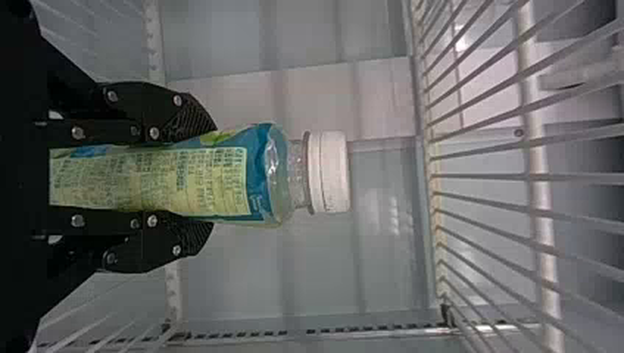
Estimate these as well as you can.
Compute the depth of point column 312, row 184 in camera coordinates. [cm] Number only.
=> 14.6
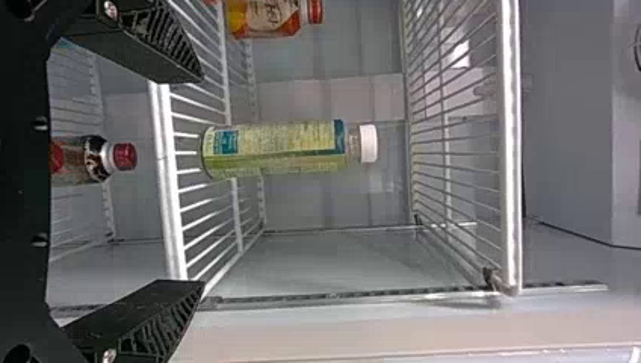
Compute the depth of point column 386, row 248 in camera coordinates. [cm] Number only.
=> 46.8
